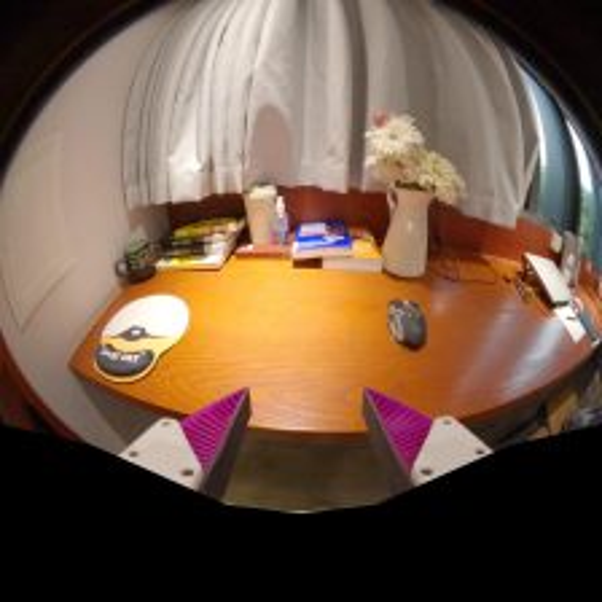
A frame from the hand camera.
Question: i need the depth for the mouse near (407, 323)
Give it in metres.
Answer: approximately 0.364 m

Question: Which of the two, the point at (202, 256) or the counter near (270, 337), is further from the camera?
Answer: the point at (202, 256)

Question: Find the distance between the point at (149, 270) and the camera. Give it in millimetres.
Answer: approximately 549 mm

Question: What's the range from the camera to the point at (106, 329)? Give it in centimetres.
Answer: approximately 39.2 cm

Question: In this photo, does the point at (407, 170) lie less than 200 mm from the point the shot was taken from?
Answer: nope

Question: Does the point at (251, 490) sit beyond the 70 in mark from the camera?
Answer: nope

